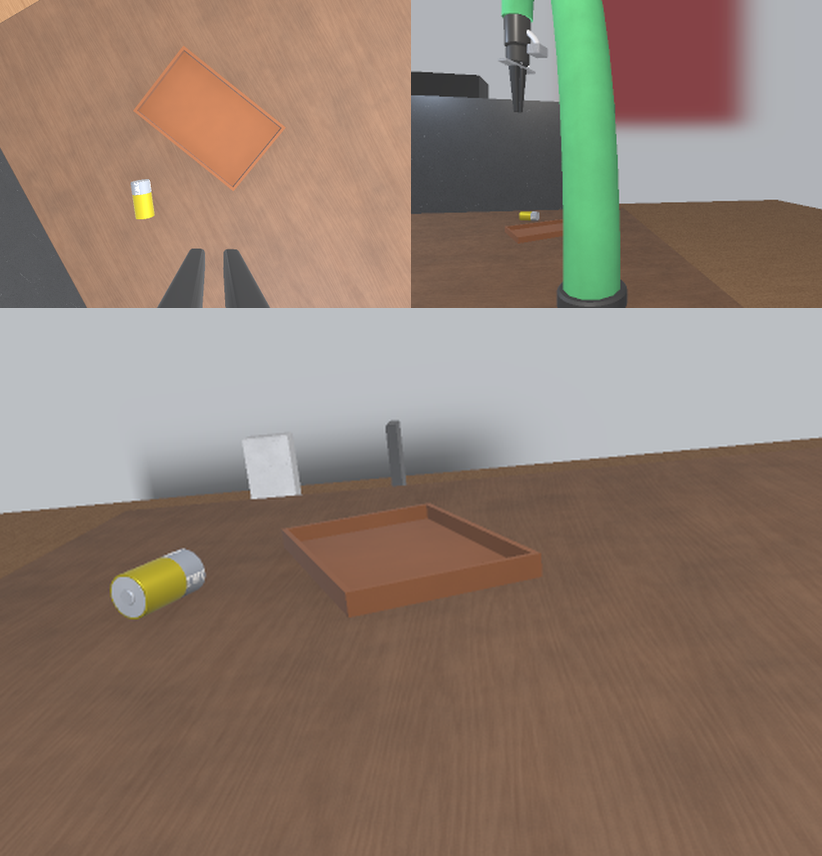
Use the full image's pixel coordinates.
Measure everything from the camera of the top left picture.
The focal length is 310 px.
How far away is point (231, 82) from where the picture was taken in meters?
0.417

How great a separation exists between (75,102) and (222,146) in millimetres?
214

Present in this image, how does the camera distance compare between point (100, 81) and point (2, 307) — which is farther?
point (2, 307)

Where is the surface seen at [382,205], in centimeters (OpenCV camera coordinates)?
(24.1, 7.0, 41.7)

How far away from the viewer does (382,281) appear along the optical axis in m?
0.423

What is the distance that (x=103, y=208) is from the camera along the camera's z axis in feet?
1.429

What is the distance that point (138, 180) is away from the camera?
1.397 feet

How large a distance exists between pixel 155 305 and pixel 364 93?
0.412 metres

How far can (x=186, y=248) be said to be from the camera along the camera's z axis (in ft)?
1.422

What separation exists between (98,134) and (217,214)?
20.1cm

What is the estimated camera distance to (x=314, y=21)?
407mm

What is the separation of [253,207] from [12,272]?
0.542m

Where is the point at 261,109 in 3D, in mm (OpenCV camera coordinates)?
(74, -59, 404)

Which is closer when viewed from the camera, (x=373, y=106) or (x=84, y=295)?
(x=373, y=106)

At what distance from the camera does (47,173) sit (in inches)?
17.17

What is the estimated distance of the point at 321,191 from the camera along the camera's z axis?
420mm

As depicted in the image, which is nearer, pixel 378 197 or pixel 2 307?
pixel 378 197
